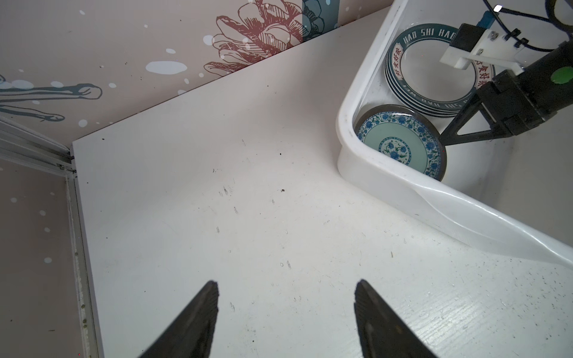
How far are the fingers' ends from the teal patterned plate at (391, 128) (inches)? Tell me briefly.
13.2 in.
is the white plastic bin at (508, 178) more right than the gripper fingers
Reply YES or NO.
YES
Robot, how far forward along the approach axis is the white plastic bin at (508, 178) from your fingertips (inches)? Tell me briefly.
Roughly 8.9 in.
